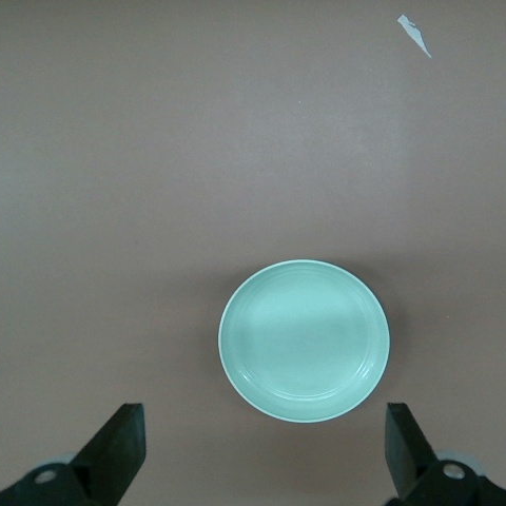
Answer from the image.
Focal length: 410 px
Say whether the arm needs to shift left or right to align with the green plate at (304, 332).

right

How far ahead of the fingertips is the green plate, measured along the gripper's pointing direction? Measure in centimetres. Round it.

32 cm

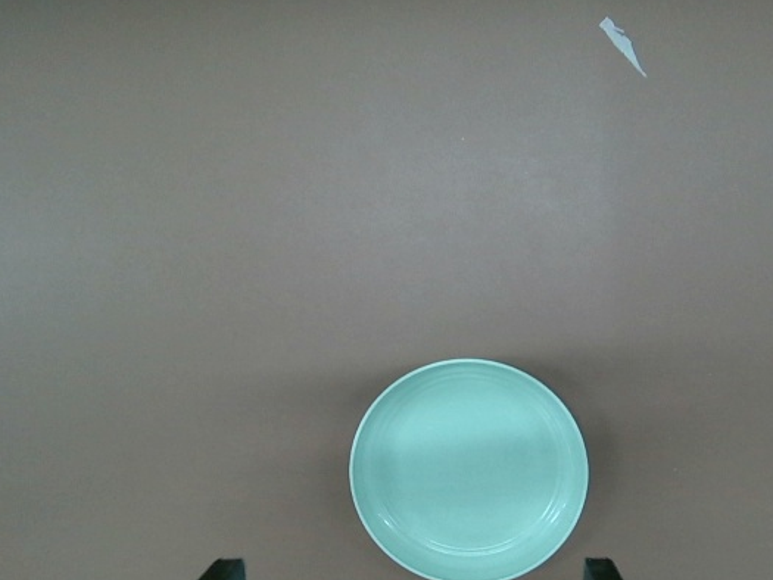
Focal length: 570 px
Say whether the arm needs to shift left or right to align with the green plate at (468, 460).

right

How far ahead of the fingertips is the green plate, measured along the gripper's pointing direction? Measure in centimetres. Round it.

32 cm

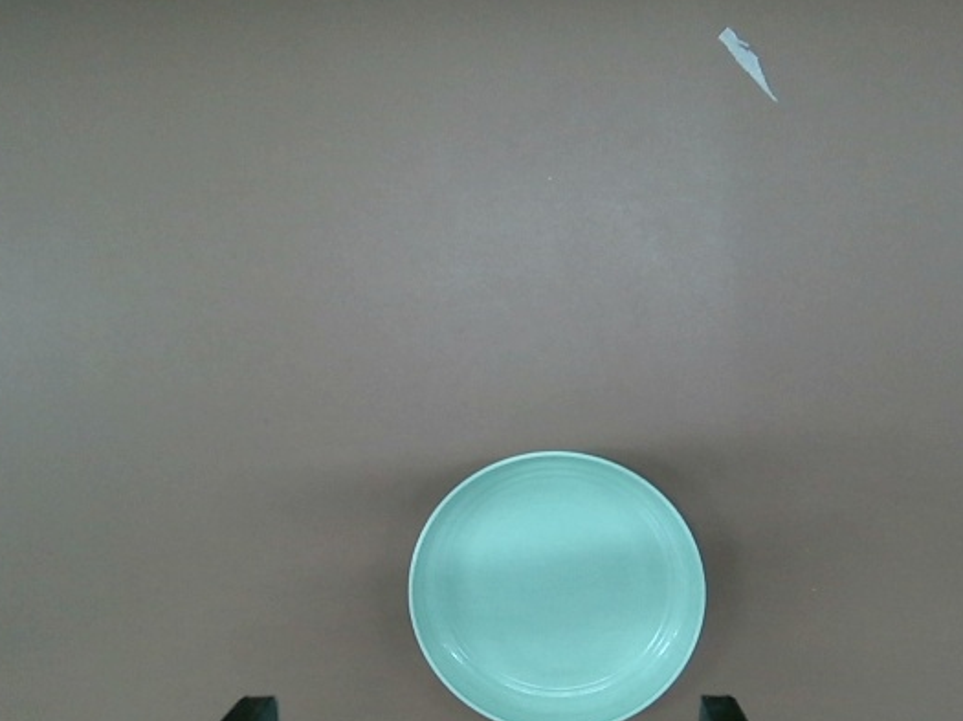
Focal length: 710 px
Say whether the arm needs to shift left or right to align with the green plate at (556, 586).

right

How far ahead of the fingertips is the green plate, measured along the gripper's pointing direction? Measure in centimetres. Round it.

32 cm

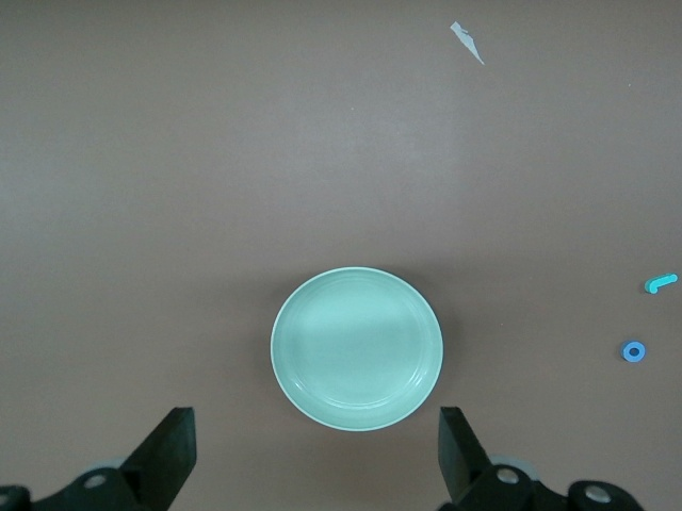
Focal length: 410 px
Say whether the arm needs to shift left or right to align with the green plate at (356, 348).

right

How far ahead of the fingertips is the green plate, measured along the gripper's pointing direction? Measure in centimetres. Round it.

32 cm

